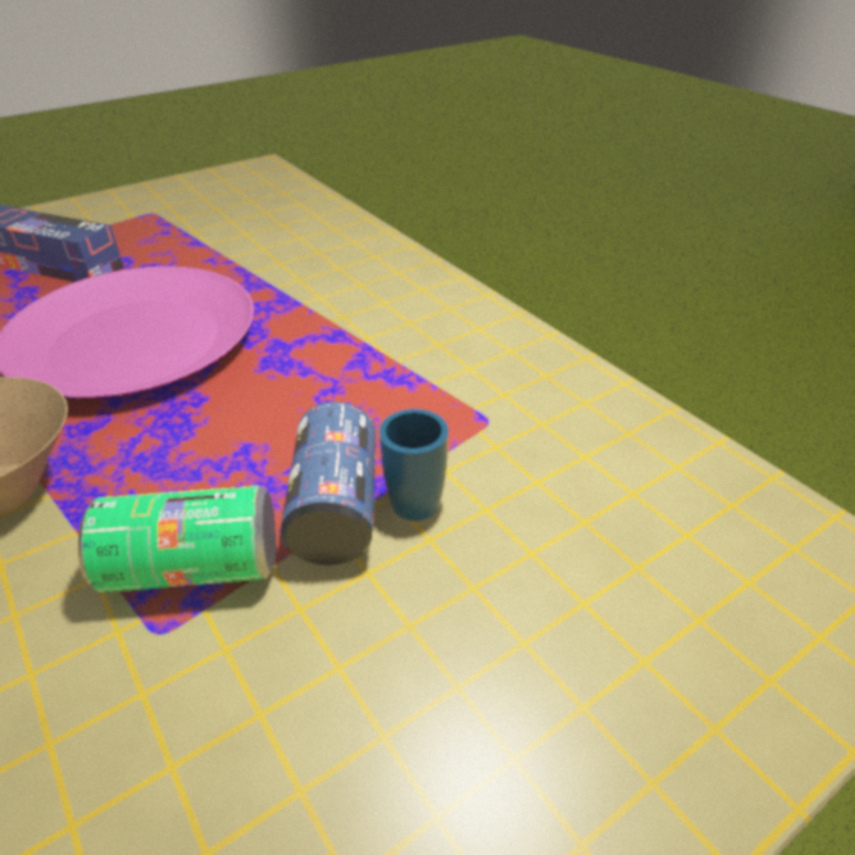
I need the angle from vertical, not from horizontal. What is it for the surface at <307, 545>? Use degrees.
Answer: 0
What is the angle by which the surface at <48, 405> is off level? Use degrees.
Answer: 56
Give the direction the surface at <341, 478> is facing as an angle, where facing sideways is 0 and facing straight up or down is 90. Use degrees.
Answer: 69
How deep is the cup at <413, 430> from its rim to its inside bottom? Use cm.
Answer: 7.4
